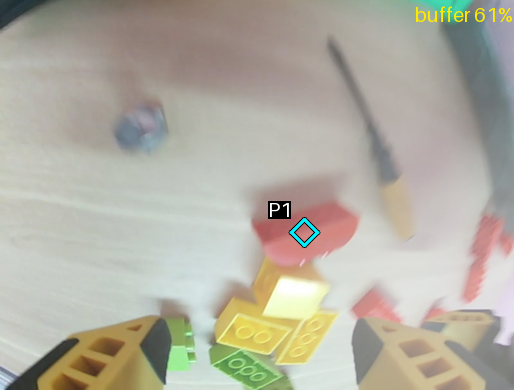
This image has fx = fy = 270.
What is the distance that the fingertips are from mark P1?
77 millimetres
